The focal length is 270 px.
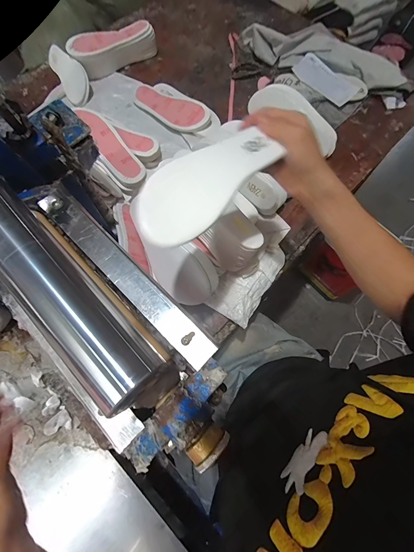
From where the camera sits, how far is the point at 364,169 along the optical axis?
25.64 inches

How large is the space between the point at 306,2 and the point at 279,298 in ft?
6.763

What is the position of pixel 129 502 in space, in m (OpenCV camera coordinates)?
(-0.129, 0.378, 0.445)

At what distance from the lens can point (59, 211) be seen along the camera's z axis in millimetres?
314

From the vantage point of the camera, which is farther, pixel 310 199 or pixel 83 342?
pixel 310 199

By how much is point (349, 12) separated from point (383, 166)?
1.075 metres

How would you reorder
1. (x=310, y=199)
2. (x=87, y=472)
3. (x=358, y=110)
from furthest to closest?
1. (x=358, y=110)
2. (x=87, y=472)
3. (x=310, y=199)

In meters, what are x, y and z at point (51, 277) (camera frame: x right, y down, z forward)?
(-0.126, 0.001, 0.217)

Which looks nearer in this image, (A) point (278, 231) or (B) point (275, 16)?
(A) point (278, 231)

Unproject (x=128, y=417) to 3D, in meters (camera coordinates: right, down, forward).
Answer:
(-0.073, 0.132, 0.248)

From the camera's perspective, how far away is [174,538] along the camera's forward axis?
42.6cm

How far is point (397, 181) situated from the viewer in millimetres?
1817

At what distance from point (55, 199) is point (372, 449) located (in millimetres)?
401

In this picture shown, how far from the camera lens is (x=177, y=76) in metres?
0.741

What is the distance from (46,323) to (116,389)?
0.075m

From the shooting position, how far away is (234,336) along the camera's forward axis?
0.621 metres

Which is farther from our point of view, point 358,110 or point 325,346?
point 325,346

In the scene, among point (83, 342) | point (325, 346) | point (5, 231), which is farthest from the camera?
point (325, 346)

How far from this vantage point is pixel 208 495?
52.4 centimetres

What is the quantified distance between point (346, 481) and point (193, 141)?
27.13 inches

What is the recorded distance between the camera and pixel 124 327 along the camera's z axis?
21.1 centimetres

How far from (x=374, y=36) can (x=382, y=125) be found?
2074 mm

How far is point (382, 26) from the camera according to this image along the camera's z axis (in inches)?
74.74
